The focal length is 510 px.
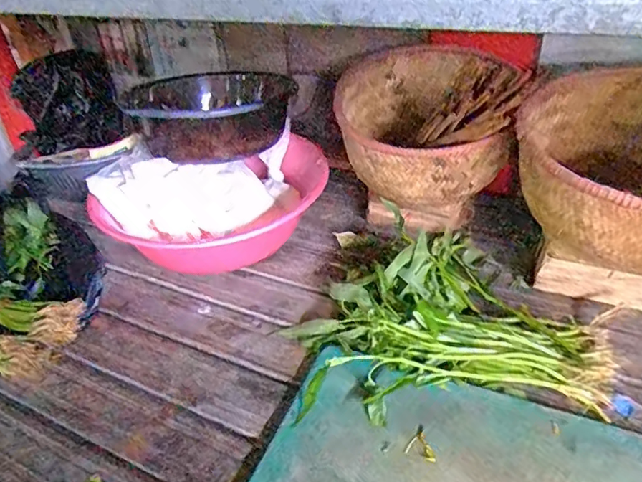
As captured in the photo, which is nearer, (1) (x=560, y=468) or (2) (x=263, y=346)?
(1) (x=560, y=468)

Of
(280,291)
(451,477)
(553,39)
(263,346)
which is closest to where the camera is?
(451,477)

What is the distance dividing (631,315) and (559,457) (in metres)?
0.253

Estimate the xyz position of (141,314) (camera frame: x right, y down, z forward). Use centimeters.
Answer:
(-24.6, 10.0, 68.2)

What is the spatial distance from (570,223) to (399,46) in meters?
0.421

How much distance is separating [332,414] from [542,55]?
65.0 cm

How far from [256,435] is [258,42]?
0.821 metres

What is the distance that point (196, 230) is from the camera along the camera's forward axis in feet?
2.522

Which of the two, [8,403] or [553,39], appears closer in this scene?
[8,403]

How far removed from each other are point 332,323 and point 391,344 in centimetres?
9.1

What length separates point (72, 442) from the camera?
0.533m

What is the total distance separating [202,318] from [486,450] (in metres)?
0.382

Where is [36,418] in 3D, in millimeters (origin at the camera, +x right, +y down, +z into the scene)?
(-321, 200, 556)

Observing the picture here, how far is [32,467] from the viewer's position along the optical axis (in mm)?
510

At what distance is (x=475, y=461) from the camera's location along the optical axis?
0.492m

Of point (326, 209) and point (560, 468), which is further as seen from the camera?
point (326, 209)

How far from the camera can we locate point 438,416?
1.743 feet

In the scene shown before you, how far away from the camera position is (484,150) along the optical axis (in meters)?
0.652

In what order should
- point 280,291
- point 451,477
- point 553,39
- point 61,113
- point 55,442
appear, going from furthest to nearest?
point 61,113
point 553,39
point 280,291
point 55,442
point 451,477

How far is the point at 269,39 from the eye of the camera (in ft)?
3.436

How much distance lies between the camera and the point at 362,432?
518 millimetres

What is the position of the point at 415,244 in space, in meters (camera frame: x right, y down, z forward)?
(0.119, 0.005, 0.657)

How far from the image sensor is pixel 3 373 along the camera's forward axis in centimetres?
59.1
